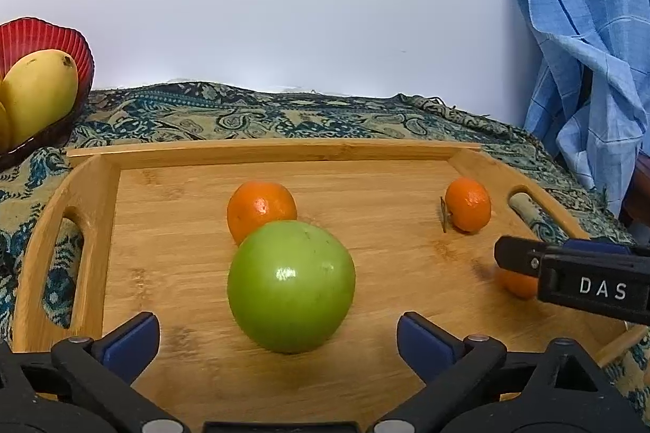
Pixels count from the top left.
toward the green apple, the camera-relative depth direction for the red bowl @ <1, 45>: closer
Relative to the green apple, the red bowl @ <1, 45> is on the left in the image.
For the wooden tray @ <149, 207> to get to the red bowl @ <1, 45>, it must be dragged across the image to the left.
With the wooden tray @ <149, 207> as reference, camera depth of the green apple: closer.
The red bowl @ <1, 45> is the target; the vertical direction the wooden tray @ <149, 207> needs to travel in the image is up.
